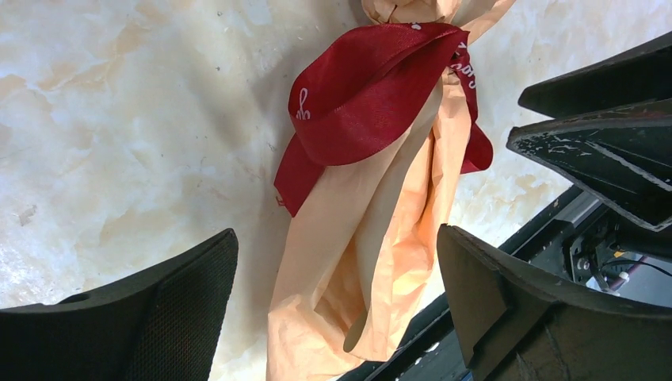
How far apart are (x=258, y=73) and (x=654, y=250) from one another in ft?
1.419

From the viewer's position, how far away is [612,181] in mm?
173

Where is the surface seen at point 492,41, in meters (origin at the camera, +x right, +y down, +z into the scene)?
(0.115, -0.113, 0.259)

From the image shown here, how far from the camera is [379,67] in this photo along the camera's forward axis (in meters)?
0.146

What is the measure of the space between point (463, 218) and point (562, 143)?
123 millimetres

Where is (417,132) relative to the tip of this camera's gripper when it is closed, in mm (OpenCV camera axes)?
(36, -46, 12)

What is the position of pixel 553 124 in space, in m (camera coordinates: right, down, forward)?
(0.107, -0.033, 0.172)

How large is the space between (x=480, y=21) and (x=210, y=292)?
0.565 feet

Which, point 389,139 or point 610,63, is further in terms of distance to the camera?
point 610,63

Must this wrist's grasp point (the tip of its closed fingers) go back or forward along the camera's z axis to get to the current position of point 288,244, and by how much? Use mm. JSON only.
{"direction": "forward", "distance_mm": 34}

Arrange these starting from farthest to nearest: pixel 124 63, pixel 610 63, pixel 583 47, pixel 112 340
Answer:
pixel 583 47, pixel 610 63, pixel 124 63, pixel 112 340

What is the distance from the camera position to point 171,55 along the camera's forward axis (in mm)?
162

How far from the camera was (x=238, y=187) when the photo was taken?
190mm

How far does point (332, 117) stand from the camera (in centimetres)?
14.5

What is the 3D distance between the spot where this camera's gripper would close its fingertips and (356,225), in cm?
1.8

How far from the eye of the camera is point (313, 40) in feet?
0.633

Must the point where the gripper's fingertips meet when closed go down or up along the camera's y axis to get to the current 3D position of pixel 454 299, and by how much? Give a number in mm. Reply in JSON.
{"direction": "down", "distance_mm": 22}

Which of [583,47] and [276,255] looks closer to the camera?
[276,255]

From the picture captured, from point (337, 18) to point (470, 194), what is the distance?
6.75 inches

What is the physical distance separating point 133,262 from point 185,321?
97 mm

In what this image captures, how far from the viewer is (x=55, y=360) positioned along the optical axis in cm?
5.5

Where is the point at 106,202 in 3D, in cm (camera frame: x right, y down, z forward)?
(-11.2, 0.5, 16.2)

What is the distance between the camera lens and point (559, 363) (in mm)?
68

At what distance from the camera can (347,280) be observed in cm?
17.8

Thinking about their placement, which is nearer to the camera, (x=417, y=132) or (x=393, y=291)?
(x=417, y=132)

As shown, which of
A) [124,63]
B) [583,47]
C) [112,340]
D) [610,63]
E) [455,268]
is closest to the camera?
[112,340]
